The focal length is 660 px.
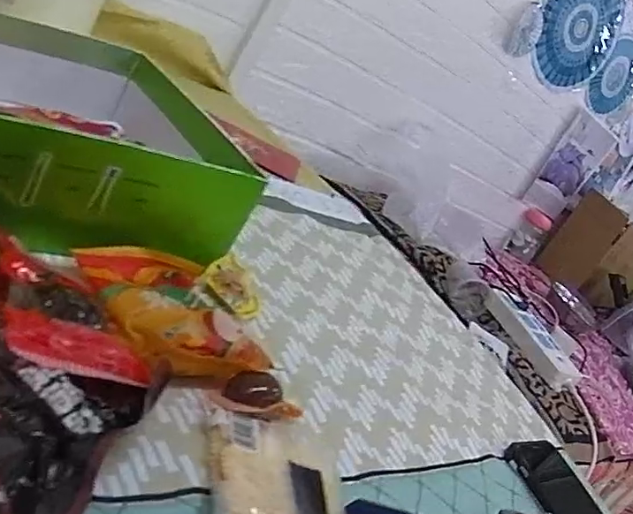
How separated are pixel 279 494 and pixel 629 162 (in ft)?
5.79

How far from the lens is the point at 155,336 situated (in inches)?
10.84

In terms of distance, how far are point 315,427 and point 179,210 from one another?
0.13 metres

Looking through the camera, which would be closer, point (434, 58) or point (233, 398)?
point (233, 398)

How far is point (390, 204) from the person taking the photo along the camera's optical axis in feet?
3.52

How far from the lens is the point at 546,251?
1.61 m

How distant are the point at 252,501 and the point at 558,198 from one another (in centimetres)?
153.1

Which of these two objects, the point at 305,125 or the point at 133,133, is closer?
the point at 133,133

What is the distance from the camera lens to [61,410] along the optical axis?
20.2 cm

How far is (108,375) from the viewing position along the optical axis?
0.23 meters

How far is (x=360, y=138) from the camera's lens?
1139 millimetres

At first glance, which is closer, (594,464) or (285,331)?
(285,331)

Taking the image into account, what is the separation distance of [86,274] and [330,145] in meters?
0.85

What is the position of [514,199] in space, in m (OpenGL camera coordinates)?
(0.470, 0.147, -1.510)

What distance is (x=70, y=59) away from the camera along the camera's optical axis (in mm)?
459

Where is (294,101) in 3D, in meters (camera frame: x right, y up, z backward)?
(-0.027, 0.245, -1.018)

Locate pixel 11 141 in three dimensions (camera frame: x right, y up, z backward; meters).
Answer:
(-0.130, 0.055, -0.264)

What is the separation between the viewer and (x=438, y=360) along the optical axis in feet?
1.58

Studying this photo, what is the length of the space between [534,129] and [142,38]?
0.92 metres

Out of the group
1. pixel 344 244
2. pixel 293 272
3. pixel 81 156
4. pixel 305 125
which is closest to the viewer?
pixel 81 156

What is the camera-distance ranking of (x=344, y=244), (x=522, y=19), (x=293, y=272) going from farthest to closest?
(x=522, y=19)
(x=344, y=244)
(x=293, y=272)

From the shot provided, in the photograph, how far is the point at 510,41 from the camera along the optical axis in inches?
46.98

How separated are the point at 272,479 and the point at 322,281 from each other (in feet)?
0.80
